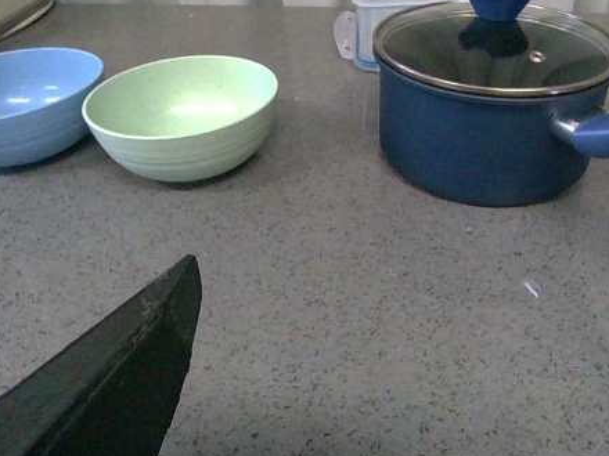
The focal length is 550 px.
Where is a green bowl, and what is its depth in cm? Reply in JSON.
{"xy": [183, 119], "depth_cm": 44.1}
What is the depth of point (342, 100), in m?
0.51
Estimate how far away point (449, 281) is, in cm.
30.7
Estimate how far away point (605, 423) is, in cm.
23.3
